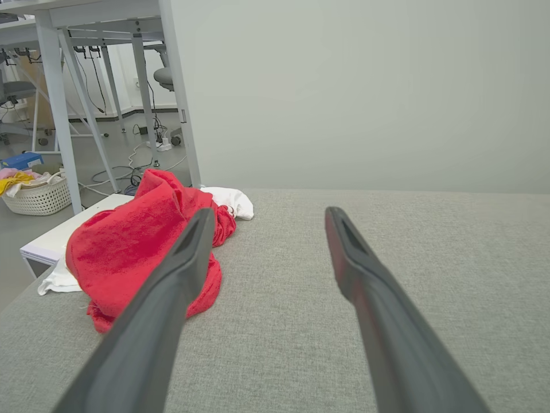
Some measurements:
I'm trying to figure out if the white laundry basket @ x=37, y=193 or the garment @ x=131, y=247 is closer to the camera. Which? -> The garment
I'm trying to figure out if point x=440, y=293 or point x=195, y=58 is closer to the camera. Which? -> Point x=440, y=293
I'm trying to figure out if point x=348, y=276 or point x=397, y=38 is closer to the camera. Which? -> Point x=348, y=276
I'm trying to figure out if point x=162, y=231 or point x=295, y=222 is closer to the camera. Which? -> Point x=162, y=231
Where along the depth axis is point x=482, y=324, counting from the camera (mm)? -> 244 millimetres
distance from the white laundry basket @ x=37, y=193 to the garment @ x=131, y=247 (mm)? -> 1231 millimetres
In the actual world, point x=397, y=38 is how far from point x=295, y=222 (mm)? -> 456 millimetres
